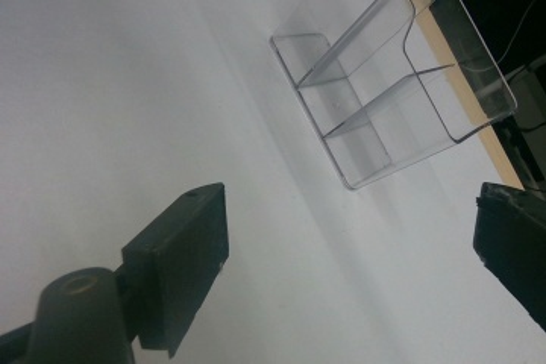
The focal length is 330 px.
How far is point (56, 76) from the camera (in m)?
0.153
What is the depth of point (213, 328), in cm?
15.6
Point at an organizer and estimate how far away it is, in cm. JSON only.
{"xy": [401, 87], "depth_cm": 17.3}
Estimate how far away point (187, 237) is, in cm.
7.3
